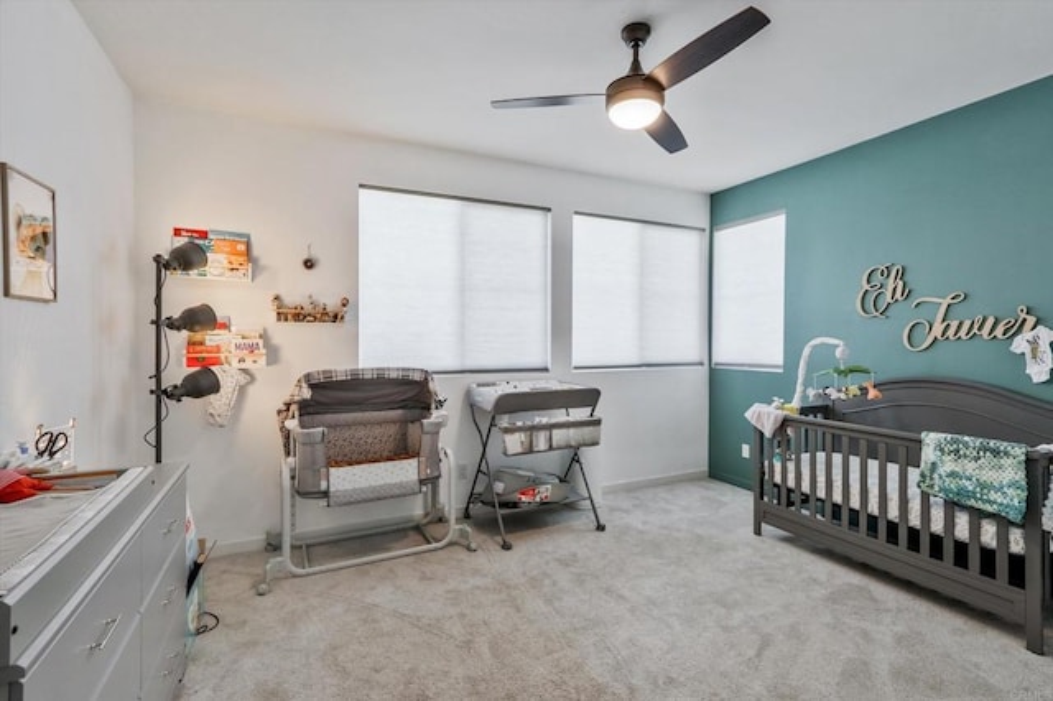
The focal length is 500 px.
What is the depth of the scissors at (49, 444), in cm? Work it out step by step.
Opposite edges: (34, 443), (68, 443)
Physical size parallel to the image plane ≈ 11.8 cm
Apparent size = 68 − 34 = 34 px
Depth = focal length × physical size / apparent size = 500 × 11.8 / 34 = 173.5 cm
